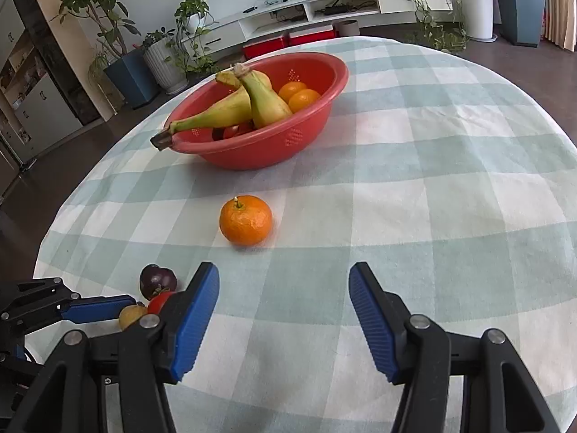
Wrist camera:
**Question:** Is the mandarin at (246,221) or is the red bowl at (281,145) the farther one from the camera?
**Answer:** red bowl

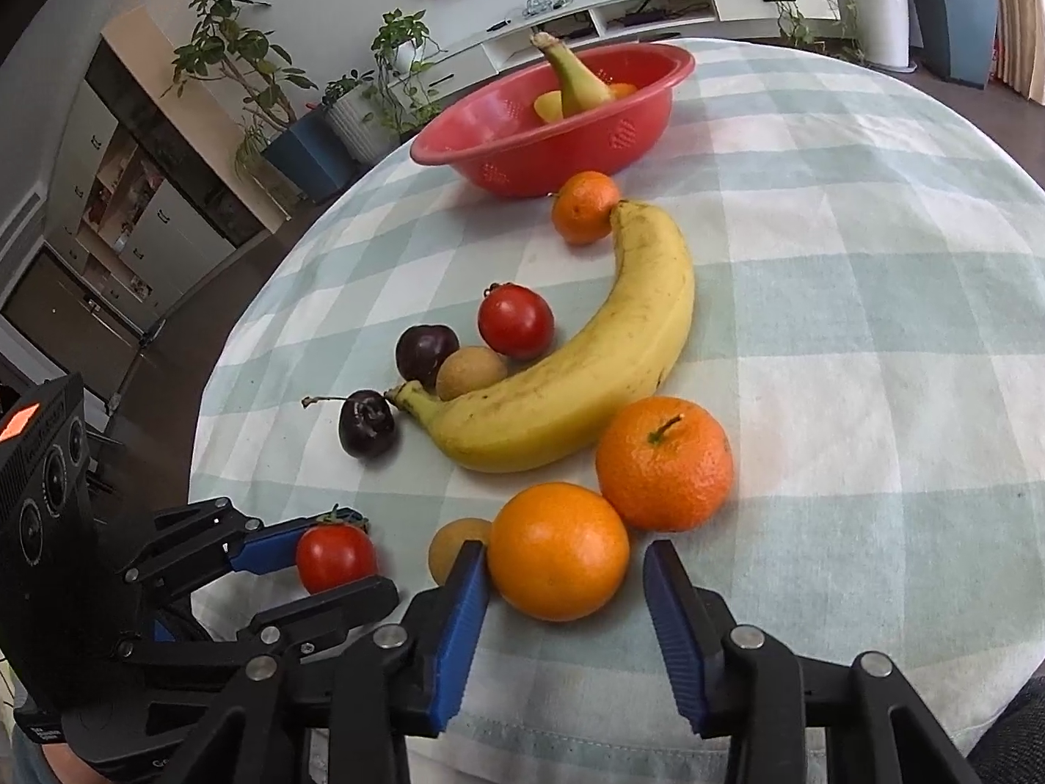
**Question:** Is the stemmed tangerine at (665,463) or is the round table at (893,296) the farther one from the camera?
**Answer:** round table

